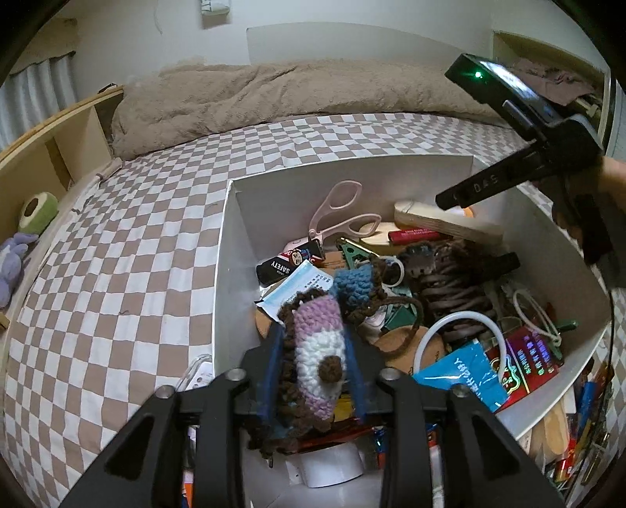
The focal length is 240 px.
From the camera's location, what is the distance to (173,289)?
269 mm

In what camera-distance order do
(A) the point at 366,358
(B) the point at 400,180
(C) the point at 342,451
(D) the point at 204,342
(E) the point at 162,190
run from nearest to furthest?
(A) the point at 366,358, (C) the point at 342,451, (D) the point at 204,342, (B) the point at 400,180, (E) the point at 162,190

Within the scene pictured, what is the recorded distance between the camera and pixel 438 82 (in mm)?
608

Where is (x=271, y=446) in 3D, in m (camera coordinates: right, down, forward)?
(-0.018, 0.084, 0.089)

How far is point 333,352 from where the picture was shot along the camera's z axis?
96 mm

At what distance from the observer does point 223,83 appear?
1.950ft

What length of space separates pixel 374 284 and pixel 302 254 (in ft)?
0.447

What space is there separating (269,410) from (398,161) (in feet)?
0.833

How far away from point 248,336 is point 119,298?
238 mm

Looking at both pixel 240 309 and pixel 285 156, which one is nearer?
pixel 240 309

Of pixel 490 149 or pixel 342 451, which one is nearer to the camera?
pixel 342 451

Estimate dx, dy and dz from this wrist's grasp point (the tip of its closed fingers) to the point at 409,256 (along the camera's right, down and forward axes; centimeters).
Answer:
(8.2, -4.5, 5.7)

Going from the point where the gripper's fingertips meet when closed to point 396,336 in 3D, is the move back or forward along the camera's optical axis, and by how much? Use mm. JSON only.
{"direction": "forward", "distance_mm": 32}

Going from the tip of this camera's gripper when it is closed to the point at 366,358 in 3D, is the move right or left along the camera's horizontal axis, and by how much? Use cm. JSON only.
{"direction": "right", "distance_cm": 2.2}

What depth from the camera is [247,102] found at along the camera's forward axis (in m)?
0.630

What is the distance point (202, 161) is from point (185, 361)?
49.3cm

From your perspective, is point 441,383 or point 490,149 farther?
point 490,149

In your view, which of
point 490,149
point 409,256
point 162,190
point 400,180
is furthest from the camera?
point 490,149

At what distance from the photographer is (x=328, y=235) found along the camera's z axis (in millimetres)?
263

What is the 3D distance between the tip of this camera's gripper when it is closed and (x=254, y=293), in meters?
0.111

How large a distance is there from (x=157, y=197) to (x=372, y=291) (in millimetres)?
490

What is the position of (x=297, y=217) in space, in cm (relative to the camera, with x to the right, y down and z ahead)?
(-1.4, -5.5, 25.7)

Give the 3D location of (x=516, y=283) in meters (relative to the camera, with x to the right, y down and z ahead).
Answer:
(0.208, 0.016, 0.176)

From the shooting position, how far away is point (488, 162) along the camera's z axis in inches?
18.13

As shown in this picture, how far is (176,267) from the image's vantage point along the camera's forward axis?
29.3 centimetres

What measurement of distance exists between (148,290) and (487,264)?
1.289 ft

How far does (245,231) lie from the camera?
9.63 inches
